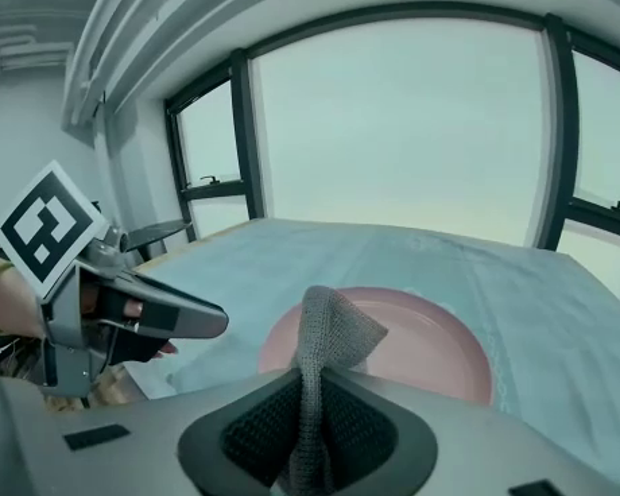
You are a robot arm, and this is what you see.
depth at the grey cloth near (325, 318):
0.11 m
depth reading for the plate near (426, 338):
0.23 m
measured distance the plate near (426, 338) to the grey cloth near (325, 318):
0.20 m
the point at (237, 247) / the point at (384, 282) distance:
0.46 m
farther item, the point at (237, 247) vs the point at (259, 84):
the point at (259, 84)
